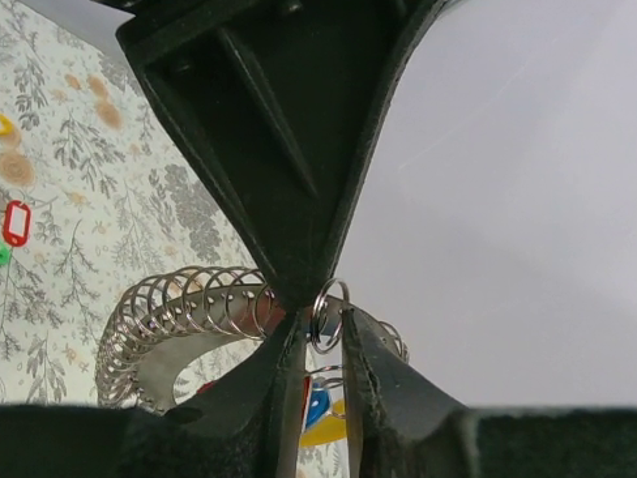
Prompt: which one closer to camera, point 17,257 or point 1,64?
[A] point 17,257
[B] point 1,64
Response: A

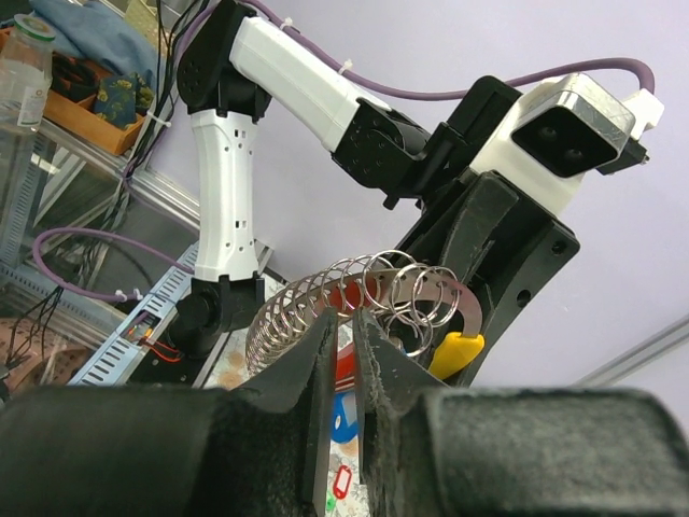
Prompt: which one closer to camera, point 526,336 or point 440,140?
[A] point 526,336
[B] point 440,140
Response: B

